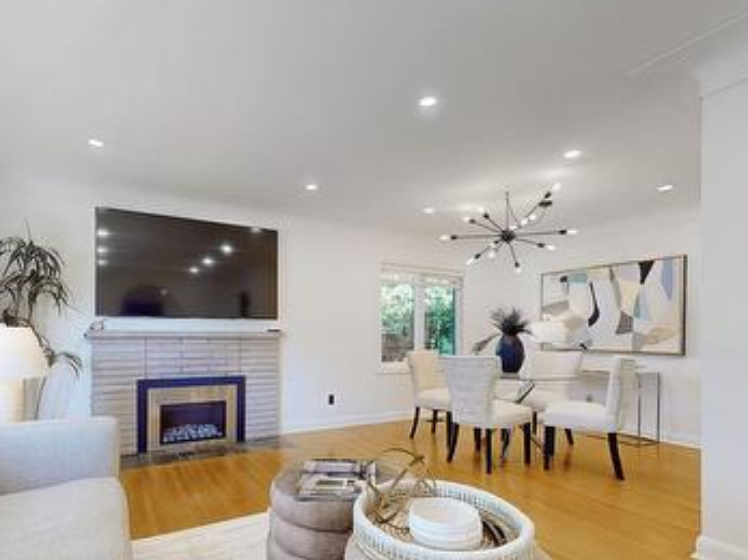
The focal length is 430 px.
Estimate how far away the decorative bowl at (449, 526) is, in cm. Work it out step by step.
Edge pixels: (406, 522), (482, 522)
Physical size ≈ 19.4 cm
Size in the image = 482 - 406 = 76 px
Depth = focal length × physical size / size in the image = 430 × 19.4 / 76 = 109.8 cm
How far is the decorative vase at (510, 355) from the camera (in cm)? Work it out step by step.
Edge pixels: (510, 336), (510, 374)
Physical size ≈ 36.1 cm
Size in the image = 374 - 336 = 38 px
Depth = focal length × physical size / size in the image = 430 × 36.1 / 38 = 408.5 cm
